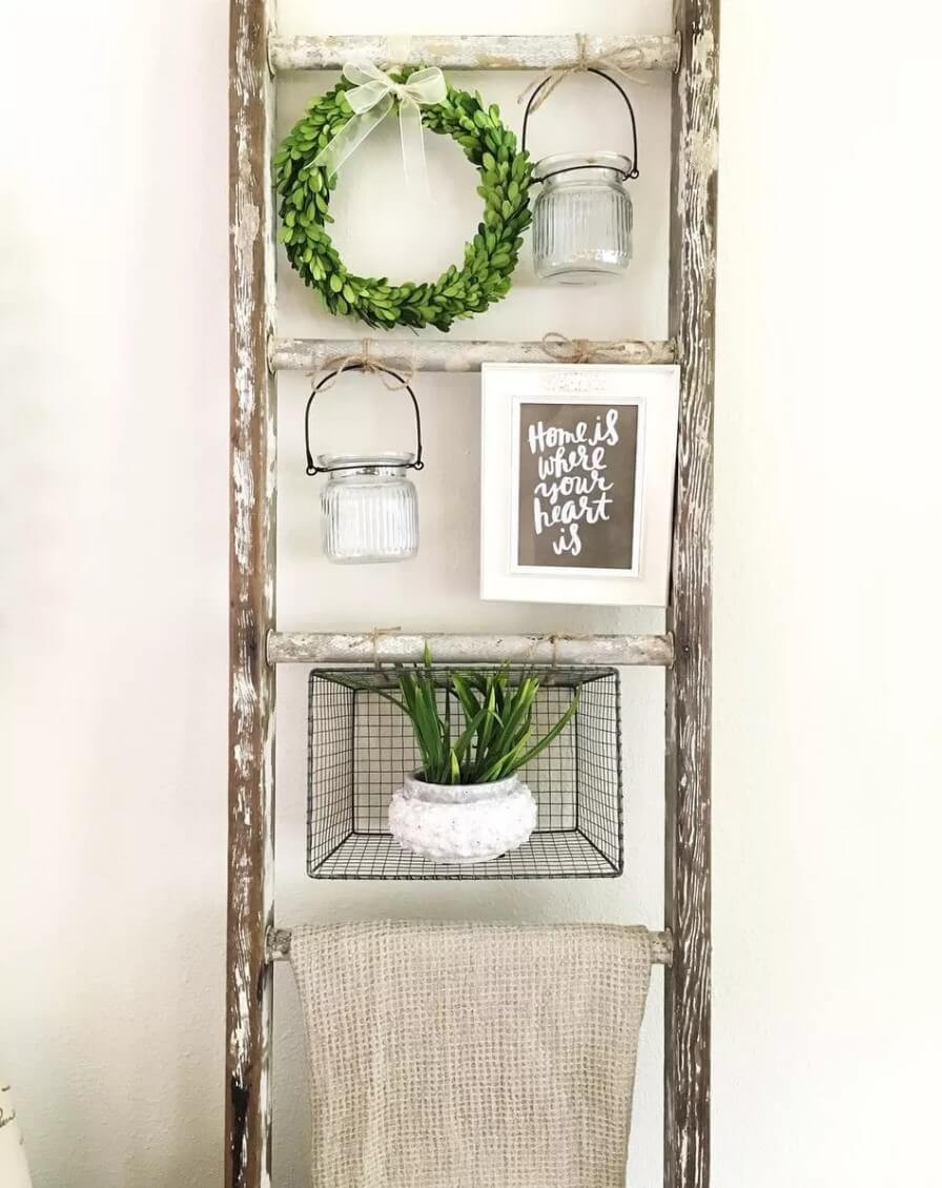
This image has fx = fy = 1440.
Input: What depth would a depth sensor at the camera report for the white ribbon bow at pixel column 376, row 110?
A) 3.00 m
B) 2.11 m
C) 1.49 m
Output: C
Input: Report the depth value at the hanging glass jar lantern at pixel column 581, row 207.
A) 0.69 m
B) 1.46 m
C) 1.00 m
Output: B
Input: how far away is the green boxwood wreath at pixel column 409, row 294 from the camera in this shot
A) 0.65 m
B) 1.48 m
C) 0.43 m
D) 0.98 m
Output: B
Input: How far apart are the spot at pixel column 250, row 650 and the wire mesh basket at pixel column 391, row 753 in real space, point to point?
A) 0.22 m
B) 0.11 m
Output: A
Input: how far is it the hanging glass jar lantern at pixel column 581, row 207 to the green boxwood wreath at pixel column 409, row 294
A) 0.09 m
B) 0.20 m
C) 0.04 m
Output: B
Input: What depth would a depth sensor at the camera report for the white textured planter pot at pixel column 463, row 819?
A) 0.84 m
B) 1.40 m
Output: B
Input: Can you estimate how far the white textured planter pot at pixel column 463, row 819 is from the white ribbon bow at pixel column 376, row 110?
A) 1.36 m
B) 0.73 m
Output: B
